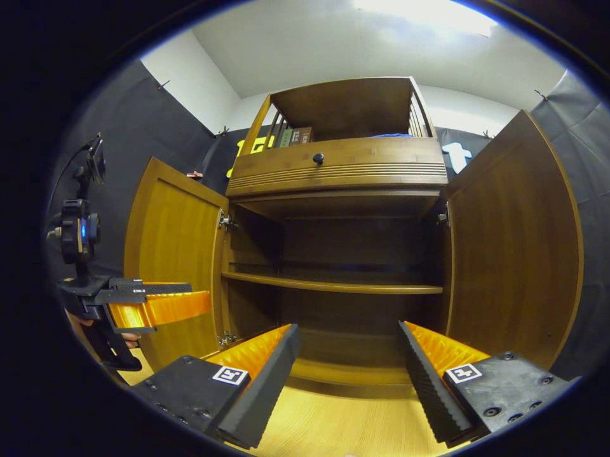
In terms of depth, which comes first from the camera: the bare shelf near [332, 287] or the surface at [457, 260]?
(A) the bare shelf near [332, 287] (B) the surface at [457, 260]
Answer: B
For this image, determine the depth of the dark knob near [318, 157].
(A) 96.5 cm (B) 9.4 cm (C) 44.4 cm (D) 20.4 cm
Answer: C
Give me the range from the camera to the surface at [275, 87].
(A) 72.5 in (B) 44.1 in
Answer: A
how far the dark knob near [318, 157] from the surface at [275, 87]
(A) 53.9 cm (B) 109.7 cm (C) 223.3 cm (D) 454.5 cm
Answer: C
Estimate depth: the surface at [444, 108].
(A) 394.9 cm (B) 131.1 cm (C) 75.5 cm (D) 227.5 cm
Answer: B
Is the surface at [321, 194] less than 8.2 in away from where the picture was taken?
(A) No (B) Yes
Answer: A
